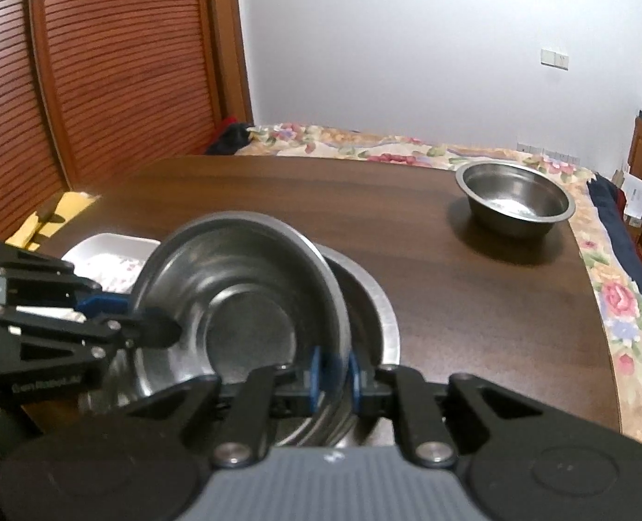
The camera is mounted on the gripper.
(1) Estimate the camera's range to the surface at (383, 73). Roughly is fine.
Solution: around 183 cm
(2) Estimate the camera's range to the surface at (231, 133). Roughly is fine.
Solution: around 127 cm
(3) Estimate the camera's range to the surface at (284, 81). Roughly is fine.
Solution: around 210 cm
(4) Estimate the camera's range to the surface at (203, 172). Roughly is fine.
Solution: around 50 cm
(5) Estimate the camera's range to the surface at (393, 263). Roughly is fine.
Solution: around 29 cm
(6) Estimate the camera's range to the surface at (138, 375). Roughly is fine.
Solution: around 15 cm
